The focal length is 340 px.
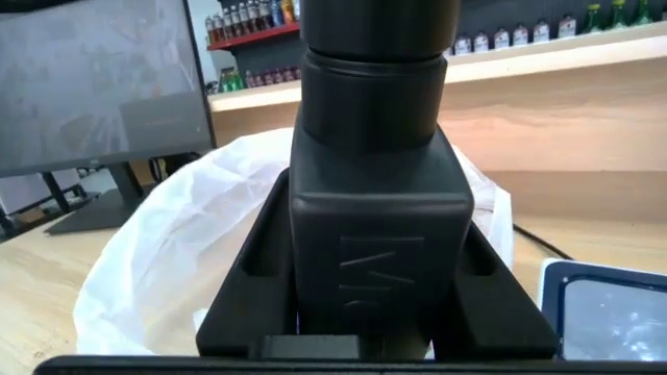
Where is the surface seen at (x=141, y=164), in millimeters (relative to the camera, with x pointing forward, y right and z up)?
(766, -428, 58)

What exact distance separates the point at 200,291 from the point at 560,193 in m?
0.439

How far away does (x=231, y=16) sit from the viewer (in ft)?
6.072

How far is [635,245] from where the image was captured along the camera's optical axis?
1.062 ft

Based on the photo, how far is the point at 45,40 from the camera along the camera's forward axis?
1.994ft

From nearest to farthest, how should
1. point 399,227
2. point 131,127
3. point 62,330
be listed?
point 399,227, point 62,330, point 131,127

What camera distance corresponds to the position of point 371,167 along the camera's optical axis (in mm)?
68

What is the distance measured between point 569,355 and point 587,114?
0.376m

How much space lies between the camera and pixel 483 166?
51.6cm

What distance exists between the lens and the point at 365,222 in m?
0.062

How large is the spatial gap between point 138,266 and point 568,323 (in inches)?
10.87

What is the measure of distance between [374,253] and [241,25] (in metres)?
2.070

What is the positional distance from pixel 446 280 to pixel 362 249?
21mm

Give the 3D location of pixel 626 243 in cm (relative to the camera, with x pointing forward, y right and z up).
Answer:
(32.9, 29.0, -5.2)

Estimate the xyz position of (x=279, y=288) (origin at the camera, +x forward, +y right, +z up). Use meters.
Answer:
(0.075, -0.011, -0.022)

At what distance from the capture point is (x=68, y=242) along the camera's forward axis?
1.992 ft

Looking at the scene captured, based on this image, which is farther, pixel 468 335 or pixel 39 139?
pixel 39 139

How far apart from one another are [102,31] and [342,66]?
700mm

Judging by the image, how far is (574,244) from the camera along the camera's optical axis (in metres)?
0.342

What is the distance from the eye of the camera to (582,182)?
0.441 metres

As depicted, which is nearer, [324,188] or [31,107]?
[324,188]

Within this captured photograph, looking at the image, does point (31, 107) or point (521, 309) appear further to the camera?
point (31, 107)

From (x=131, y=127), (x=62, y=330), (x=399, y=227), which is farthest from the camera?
(x=131, y=127)
